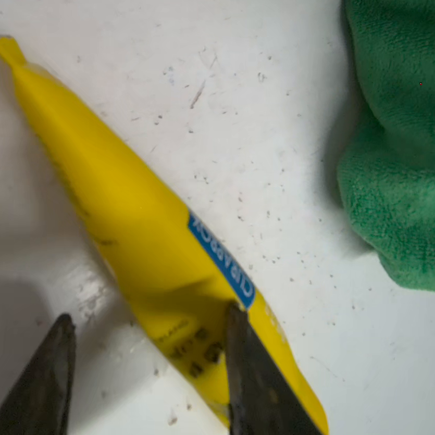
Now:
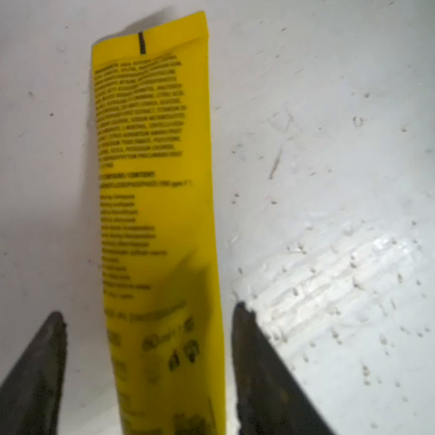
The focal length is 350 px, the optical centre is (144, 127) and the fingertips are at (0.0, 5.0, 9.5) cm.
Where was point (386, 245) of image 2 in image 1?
[264, 185]
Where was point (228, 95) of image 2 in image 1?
[170, 16]
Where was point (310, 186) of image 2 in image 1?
[220, 123]
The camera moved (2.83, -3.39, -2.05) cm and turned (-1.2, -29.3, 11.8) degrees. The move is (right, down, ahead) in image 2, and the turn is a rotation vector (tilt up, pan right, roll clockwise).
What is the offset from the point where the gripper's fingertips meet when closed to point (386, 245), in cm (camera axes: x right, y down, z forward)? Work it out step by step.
Match in image 1: (264, 185)
Lens distortion: small
Corrected for the turn = (264, 185) rotated by (1.2, 29.3, -11.8) degrees = (549, 140)
Shift in x = 549 − 386 = 163 px
Pixels from centre = 549 − 144 = 405 px
Depth = (focal length × move right − pixels from centre × move ahead) / shift = (350 × 2.83 − 405 × (-2.05)) / 163 = (990.5 − (-830.25)) / 163 = 1820.75 / 163 = 11.2 cm
Right of the camera ≈ 7.8 cm
Down from the camera ≈ 3.6 cm
Offset = (right, down, depth) − fingertips = (7.8, 3.6, 11.2) − (0.0, 5.0, 9.5) = (7.8, -1.4, 1.7) cm
Would closing now pinch that exact spot? no
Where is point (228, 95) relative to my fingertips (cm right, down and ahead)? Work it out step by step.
Match in image 1: (170, 16)
Lens distortion: small
Corrected for the turn = (170, 16) rotated by (1.2, 29.3, -11.8) degrees = (344, -37)
Shift in y = -37 − 95 = -132 px
Pixels from centre = -37 − 127 = -164 px
Depth = (focal length × move down − pixels from centre × move ahead) / shift = (350 × (-3.39) − (-164) × (-2.05)) / (-132) = (-1186.5 − 336.2) / (-132) = -1522.7 / (-132) = 11.5 cm
Right of the camera = (x − centre x) × depth / focal length = (228 − 144) × 11.5 / 350 = 2.8 cm
Down from the camera = (y − centre y) × depth / focal length = (95 − 127) × 11.5 / 350 = -1.1 cm
Offset = (right, down, depth) − fingertips = (2.8, -1.1, 11.5) − (0.0, 5.0, 9.5) = (2.8, -6.1, 2.0) cm
Would closing now pinch that exact spot? no
